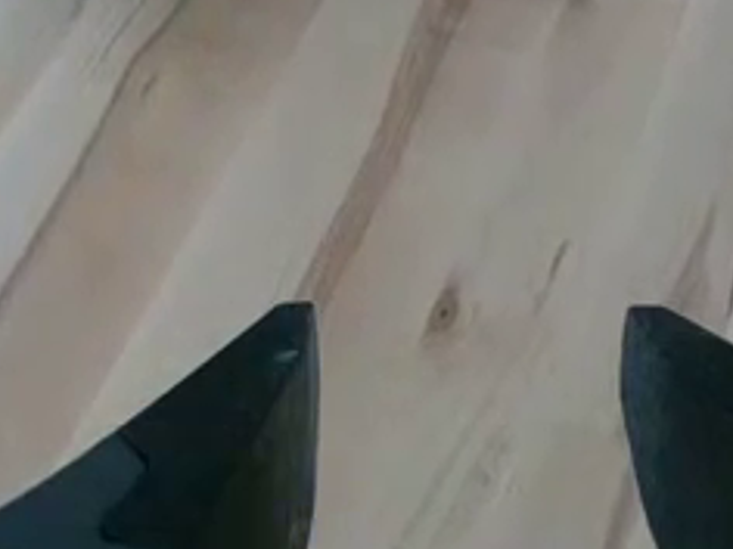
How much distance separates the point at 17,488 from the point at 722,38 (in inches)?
11.16

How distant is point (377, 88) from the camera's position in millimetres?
364

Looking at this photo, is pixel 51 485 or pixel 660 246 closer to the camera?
pixel 51 485

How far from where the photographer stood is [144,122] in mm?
367

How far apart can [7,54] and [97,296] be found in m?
0.116

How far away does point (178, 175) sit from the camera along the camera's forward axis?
0.356m

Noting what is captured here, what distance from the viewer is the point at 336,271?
0.334 meters

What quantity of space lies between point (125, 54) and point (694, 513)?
334mm

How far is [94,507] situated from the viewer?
2.58 inches

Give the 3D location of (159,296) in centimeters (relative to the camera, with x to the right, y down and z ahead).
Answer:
(-6.8, 0.7, 33.6)

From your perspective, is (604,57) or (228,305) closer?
(228,305)

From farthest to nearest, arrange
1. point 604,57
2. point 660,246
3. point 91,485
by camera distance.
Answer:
point 604,57 → point 660,246 → point 91,485

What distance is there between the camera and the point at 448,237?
335mm

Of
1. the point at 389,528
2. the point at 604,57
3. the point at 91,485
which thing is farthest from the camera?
the point at 604,57

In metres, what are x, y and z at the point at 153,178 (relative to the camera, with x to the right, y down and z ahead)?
(-0.075, -0.034, 0.356)

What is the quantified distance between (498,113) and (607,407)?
0.111 meters

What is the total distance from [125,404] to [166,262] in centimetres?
5.0

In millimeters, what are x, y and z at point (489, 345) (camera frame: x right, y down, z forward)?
(39, 22, 318)

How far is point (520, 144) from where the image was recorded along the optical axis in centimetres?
34.8

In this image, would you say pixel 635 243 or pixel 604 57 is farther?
pixel 604 57

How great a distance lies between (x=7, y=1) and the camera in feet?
1.310

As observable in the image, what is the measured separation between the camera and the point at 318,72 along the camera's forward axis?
37.0 cm

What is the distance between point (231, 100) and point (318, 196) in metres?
0.054
